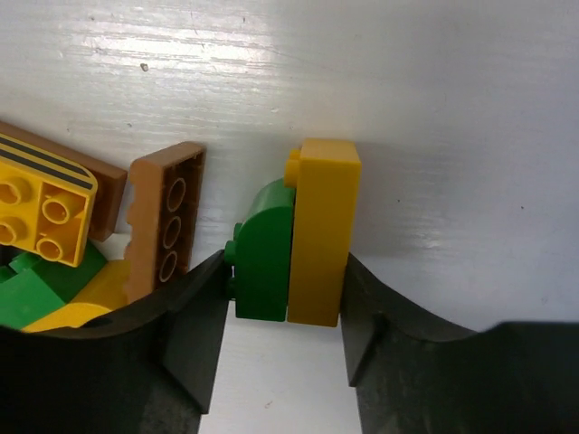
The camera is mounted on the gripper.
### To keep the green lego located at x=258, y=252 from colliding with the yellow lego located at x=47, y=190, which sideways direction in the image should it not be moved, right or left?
left

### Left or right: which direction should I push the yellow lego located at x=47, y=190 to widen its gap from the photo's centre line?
left

